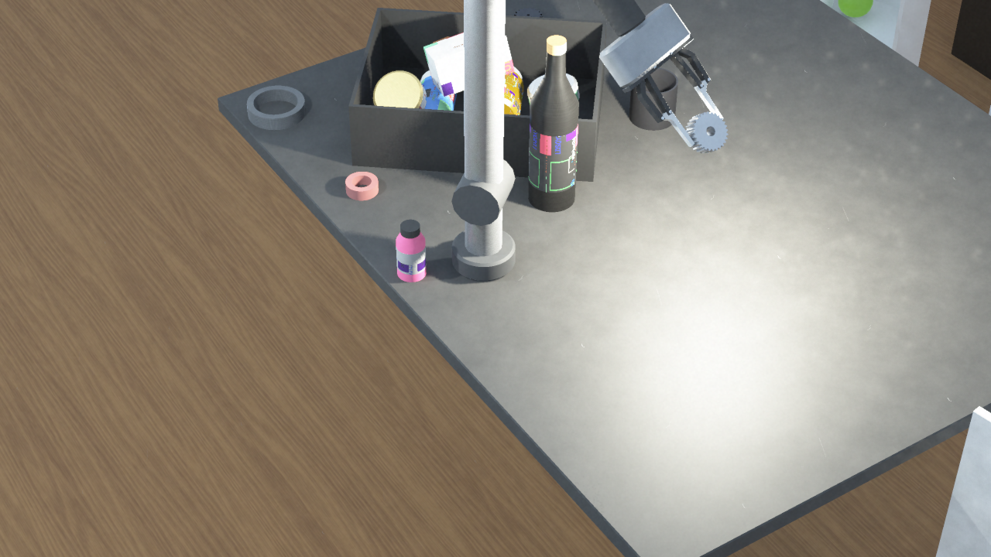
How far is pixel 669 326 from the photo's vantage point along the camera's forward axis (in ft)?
8.535

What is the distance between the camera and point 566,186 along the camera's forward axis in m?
2.781

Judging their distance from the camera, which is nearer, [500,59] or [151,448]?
[500,59]

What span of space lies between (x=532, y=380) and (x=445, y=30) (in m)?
0.806

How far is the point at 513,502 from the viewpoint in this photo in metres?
3.600

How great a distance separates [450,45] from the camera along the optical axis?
9.538 feet

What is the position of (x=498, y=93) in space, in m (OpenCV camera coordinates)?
(0.005, -0.262, 2.484)

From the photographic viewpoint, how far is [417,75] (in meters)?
3.095

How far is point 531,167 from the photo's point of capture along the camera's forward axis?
9.102 feet

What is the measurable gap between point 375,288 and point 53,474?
0.874 metres

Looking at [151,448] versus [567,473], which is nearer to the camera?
[567,473]

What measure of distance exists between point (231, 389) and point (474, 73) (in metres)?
1.590

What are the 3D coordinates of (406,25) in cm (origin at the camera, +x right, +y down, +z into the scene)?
(-15.5, -44.3, 305.6)

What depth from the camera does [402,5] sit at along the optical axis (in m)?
5.055

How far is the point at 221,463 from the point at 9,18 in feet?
6.284

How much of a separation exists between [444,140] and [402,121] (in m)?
0.076

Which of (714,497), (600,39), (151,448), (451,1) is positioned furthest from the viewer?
(451,1)

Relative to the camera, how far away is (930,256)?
8.946 ft

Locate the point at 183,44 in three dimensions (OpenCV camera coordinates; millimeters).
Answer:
(-874, -655, 4893)

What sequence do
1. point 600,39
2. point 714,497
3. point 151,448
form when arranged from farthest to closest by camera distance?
point 151,448 > point 600,39 > point 714,497

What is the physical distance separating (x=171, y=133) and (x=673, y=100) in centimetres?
198.4

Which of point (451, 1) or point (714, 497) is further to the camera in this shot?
point (451, 1)

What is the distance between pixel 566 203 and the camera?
9.199 feet
